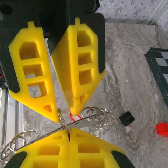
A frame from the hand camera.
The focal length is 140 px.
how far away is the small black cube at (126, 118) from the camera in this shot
0.394 metres
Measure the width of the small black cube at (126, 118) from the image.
0.037 metres
